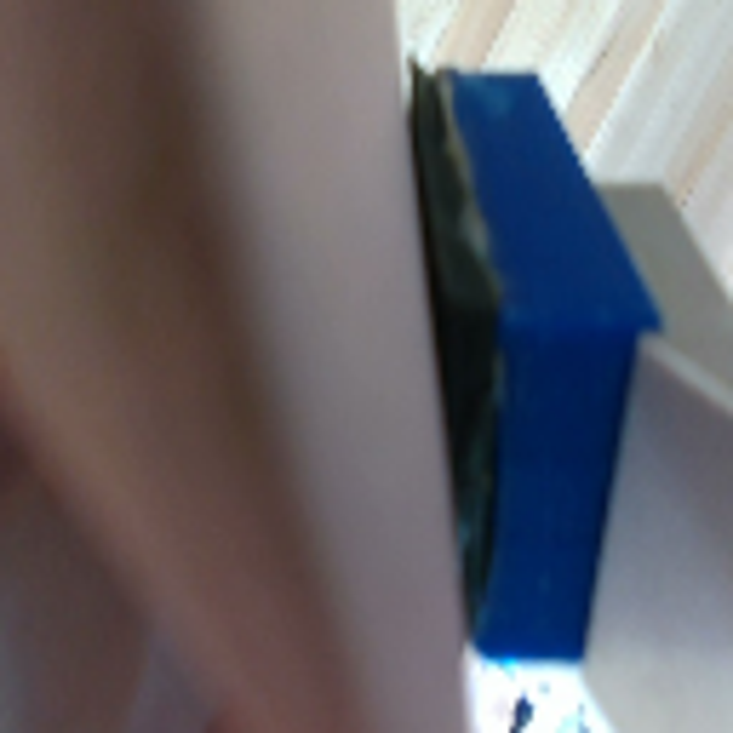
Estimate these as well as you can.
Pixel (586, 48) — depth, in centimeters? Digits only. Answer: 52.2
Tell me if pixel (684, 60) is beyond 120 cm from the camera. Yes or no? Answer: No.
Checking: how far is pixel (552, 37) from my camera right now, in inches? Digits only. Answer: 20.1
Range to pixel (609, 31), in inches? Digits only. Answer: 20.7
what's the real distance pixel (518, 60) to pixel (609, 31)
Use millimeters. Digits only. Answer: 76
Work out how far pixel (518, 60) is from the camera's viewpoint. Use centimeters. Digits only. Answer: 50.7
